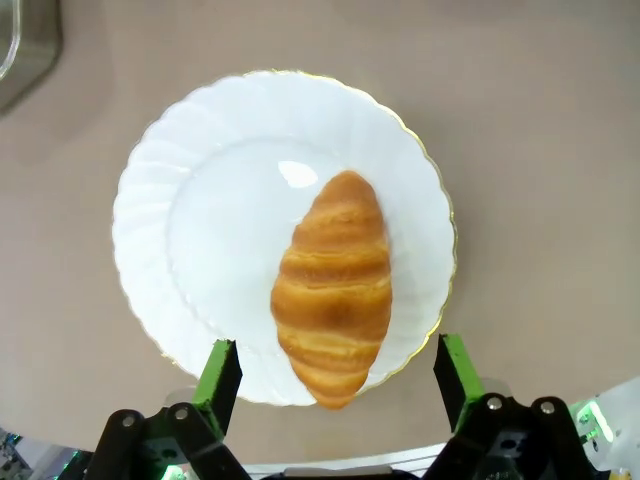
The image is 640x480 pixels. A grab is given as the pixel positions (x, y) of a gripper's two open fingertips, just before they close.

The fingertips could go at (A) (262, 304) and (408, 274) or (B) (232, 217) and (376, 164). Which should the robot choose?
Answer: A

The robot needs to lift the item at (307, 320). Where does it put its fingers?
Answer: [[261, 305], [410, 295]]

